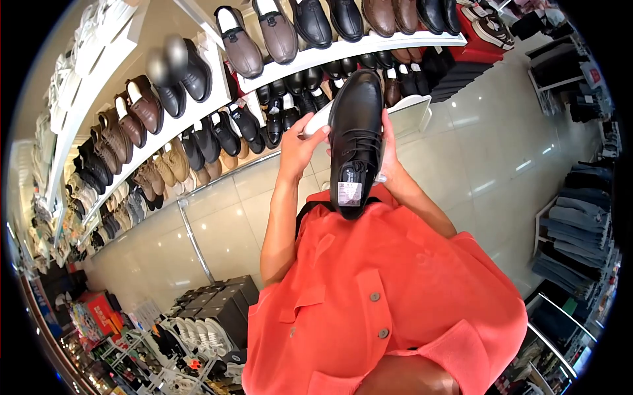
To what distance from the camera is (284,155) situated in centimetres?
36.1

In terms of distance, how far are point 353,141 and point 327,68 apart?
2.710ft

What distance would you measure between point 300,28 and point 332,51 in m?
0.128

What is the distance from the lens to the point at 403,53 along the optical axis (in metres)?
0.817

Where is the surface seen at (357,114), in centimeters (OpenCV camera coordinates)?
(7.0, -15.5, 32.8)

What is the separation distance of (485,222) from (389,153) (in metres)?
1.607

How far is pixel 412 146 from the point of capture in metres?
1.312

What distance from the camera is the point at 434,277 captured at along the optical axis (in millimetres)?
206

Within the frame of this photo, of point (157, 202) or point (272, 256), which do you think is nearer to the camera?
point (272, 256)

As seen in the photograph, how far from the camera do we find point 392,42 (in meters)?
0.495

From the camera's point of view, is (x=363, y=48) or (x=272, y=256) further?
(x=363, y=48)

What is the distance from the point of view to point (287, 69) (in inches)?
20.24

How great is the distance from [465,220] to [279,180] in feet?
4.939

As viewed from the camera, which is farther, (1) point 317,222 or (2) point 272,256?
(1) point 317,222

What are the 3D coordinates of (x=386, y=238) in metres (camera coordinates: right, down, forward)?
(0.108, 0.056, 0.303)

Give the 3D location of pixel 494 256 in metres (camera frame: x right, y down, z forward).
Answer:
(1.612, 0.487, 1.277)

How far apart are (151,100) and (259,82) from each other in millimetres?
443

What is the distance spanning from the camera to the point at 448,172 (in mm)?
1313

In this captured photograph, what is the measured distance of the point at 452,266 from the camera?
0.212m

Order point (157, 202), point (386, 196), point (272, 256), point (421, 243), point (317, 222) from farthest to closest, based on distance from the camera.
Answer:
point (157, 202)
point (386, 196)
point (317, 222)
point (272, 256)
point (421, 243)

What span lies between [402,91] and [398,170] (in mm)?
932

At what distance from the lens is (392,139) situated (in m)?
0.344

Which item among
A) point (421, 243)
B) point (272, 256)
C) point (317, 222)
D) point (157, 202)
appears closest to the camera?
point (421, 243)
